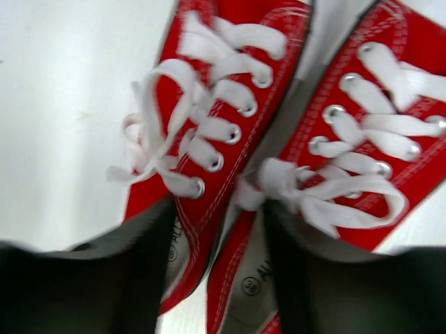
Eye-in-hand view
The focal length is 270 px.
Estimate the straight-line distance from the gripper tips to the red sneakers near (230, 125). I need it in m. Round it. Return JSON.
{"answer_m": 0.04}
